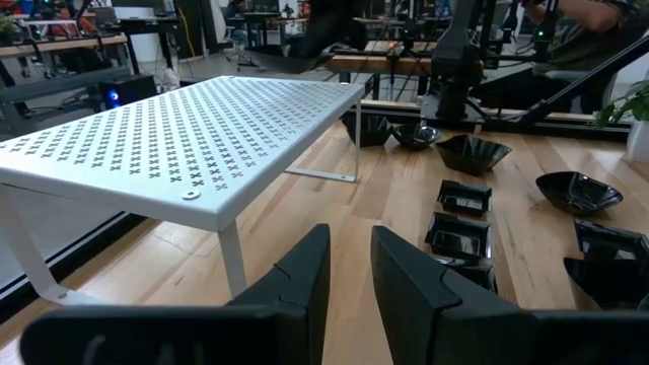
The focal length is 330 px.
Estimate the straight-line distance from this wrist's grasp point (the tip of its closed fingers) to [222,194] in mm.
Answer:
96

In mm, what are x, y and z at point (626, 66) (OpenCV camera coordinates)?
(518, -206, 562)

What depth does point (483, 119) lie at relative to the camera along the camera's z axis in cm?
66.8

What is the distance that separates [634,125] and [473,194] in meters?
0.341

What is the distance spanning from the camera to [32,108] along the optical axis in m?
2.808

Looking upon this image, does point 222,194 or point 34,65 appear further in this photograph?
point 34,65

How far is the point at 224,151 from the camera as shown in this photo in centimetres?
23.2

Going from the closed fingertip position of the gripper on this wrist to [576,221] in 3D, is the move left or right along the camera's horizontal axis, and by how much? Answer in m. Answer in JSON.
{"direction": "right", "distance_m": 0.272}

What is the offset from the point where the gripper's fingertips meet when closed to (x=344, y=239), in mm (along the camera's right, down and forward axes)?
(9, 41, 253)

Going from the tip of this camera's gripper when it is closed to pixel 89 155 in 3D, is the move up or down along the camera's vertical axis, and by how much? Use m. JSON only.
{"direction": "up", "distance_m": 0.040}

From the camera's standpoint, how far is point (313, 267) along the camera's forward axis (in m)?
0.074

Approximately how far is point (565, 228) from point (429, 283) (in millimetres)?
400

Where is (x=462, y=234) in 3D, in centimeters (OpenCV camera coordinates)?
(15.0, 5.4, 36.1)

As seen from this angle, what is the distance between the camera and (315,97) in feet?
1.227

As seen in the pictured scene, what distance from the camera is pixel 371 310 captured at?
276mm

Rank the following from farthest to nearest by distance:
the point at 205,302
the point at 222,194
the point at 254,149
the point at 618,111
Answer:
1. the point at 618,111
2. the point at 205,302
3. the point at 254,149
4. the point at 222,194

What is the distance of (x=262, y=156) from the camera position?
22.2cm

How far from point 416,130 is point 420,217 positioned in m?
0.262

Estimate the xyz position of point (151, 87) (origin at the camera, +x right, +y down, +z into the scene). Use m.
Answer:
(-1.583, -0.887, 2.946)

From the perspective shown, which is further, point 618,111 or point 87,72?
point 87,72

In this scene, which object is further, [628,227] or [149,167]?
[628,227]

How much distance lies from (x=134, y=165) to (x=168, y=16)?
346.9cm

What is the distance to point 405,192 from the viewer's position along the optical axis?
0.454m

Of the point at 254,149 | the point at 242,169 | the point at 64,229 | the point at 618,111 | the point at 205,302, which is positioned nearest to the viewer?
the point at 242,169

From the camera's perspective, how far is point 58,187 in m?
0.197

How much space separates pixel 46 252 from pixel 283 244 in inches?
9.11

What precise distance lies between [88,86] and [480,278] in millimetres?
3605
